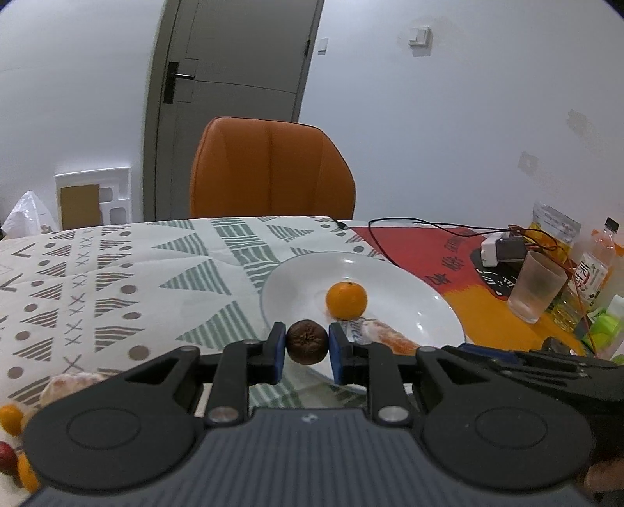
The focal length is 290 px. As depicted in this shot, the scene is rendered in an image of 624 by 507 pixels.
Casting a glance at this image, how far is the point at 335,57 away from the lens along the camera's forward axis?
1.24 metres

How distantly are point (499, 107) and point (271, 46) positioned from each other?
1275 mm

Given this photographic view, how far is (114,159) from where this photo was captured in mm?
1220

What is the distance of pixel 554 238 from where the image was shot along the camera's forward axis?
18.47 inches

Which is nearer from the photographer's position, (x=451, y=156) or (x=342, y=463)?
(x=342, y=463)

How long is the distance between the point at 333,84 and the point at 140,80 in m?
1.00

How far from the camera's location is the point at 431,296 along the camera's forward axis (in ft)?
1.04

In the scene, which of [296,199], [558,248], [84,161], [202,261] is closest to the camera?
[202,261]

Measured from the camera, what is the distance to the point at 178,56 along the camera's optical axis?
1.10m

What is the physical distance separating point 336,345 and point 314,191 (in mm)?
735

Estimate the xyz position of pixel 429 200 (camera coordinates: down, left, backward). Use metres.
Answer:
(-0.211, -0.418, -0.932)

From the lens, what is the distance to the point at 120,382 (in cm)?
6.2

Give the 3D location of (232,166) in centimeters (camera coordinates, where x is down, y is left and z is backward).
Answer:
(-22.6, 18.3, -65.1)

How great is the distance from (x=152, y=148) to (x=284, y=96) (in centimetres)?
80.8

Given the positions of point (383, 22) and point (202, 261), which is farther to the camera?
point (383, 22)

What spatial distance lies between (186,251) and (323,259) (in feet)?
0.58

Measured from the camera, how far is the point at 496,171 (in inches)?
27.05

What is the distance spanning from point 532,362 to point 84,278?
448mm

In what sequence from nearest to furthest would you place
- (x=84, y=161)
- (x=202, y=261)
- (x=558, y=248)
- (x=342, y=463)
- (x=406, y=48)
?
(x=342, y=463) → (x=202, y=261) → (x=558, y=248) → (x=406, y=48) → (x=84, y=161)

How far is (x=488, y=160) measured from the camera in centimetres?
70.4

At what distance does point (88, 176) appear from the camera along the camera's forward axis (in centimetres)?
115.5

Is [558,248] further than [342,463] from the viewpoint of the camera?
Yes

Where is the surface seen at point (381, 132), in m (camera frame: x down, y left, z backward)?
(-0.525, -0.295, -1.079)
